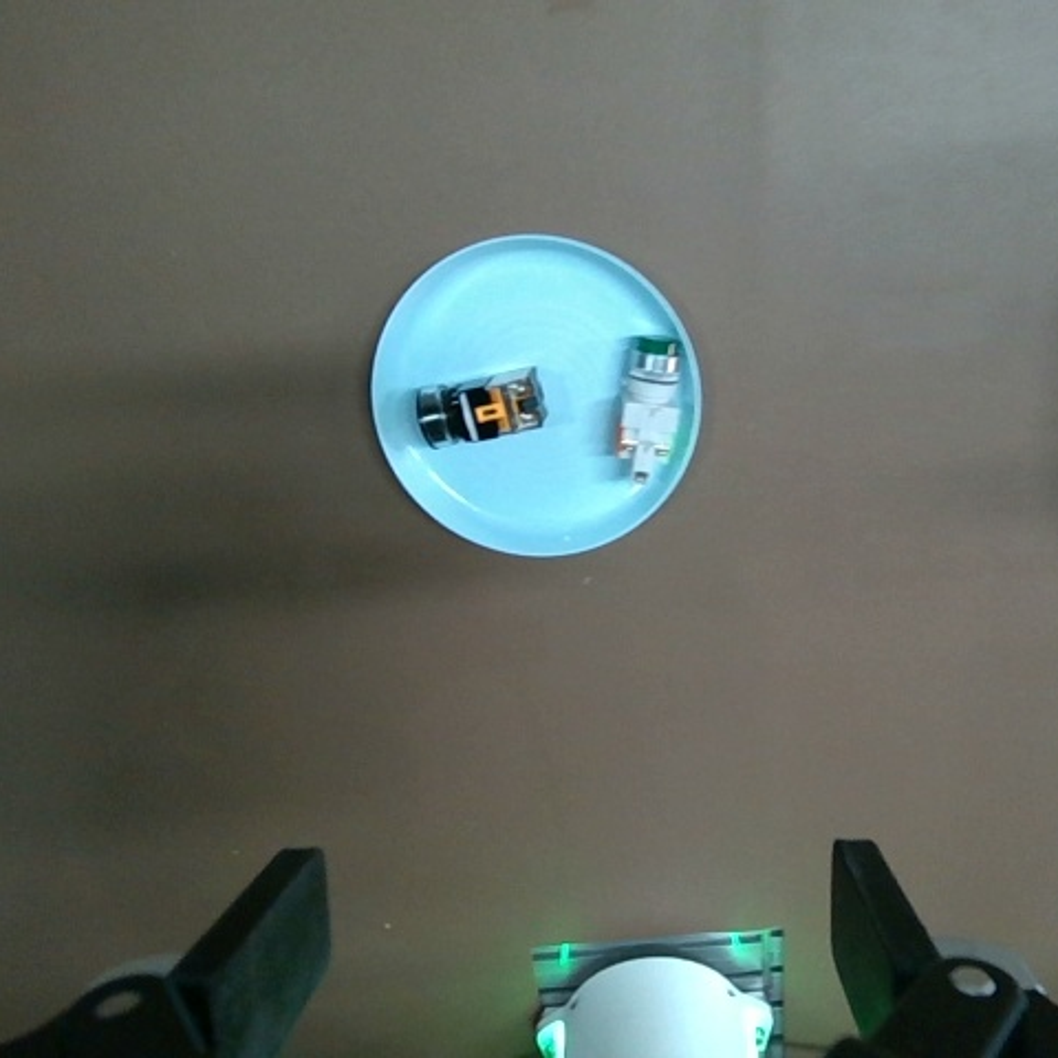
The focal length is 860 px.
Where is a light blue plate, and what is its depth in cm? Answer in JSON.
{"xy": [547, 303], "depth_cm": 47.8}
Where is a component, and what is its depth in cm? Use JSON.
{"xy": [497, 406], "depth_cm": 46.7}
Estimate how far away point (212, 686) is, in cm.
56.5
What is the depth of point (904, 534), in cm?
54.2
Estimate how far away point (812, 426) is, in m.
0.514
